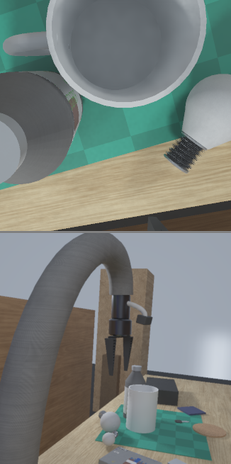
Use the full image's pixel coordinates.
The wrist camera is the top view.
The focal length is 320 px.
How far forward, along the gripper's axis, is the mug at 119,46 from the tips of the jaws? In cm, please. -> The forward offset of the mug at 119,46 from the gripper's fingertips along the approach axis is 13.3 cm.
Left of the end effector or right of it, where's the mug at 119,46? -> To grasp the mug at 119,46, the jaws have to slide right.
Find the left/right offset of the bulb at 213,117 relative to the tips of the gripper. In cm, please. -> Taken left-right from the claw, the bulb at 213,117 is located 10.3 cm to the right.
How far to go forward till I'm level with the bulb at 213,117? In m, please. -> Depth-wise, along the approach, the bulb at 213,117 lies in front of the fingers by 0.084 m.
